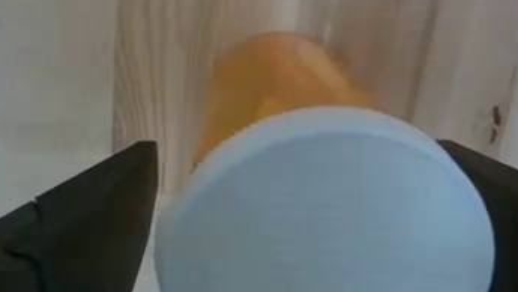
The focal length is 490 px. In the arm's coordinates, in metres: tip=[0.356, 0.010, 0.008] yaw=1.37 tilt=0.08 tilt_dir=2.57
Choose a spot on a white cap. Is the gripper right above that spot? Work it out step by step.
White cap: at (325, 235)
Going straight down, the gripper lands at: (295, 158)
Gap right in the image ~ -0.003 m
Gap up in the image ~ 0.013 m, ignoring height (the point only appears below the landing spot because of the viewpoint)
Image right, in the arm's axes = (cos(yaw), sin(yaw)) = (cos(1.37), sin(1.37)) = (0.199, 0.980)
Image up, in the arm's axes = (-sin(yaw), cos(yaw)) = (-0.980, 0.199)
Move = gap right * image right + gap up * image up = -0.003 * (0.199, 0.980) + 0.013 * (-0.980, 0.199) = (-0.013, 0.000) m
New position = tip + move = (0.356, 0.010) + (-0.013, 0.000) = (0.343, 0.010) m
Distance to move = sqrt((-0.013)**2 + 0.000**2) = 0.013 m
Lined up (within 0.02 m)? 0.013 < 0.02, so yes
